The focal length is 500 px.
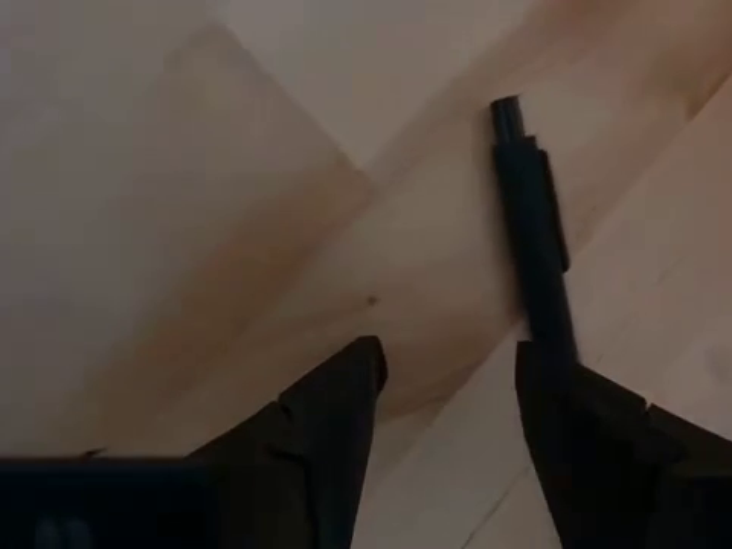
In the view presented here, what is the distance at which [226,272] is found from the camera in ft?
0.274

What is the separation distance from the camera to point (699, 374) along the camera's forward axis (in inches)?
4.16

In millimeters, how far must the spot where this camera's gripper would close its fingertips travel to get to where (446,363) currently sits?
14

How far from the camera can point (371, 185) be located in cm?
8.7

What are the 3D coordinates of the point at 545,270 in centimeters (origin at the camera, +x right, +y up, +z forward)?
(3.5, 0.1, 9.4)

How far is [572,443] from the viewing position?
0.246ft

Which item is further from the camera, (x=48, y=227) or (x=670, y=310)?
(x=670, y=310)

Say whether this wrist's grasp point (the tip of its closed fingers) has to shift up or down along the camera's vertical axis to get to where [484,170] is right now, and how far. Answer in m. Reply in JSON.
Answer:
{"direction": "up", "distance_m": 0.040}

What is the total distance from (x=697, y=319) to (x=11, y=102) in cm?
13.5

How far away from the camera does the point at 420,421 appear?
0.095 meters

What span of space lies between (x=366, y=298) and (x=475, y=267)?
0.072ft

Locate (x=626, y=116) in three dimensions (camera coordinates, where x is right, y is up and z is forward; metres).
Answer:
(0.052, 0.032, 0.095)

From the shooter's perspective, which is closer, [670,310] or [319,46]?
[319,46]

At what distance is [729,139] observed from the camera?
10.0cm

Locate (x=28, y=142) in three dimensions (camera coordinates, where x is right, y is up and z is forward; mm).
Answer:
(-52, 20, 80)

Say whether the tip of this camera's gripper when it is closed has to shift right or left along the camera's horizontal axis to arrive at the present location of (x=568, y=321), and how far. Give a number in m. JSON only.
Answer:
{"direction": "right", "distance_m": 0.022}

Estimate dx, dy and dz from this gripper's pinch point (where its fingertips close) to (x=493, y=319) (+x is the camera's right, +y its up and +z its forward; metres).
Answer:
(0.007, 0.011, -0.012)

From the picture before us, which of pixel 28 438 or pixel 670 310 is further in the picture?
pixel 670 310

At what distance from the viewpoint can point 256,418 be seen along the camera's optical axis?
0.232ft

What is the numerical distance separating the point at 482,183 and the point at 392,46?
0.029 meters

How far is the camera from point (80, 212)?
82 mm

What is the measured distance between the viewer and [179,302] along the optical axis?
3.26 inches

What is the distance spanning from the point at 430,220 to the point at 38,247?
6.4cm

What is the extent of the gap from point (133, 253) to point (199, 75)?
3.0 centimetres
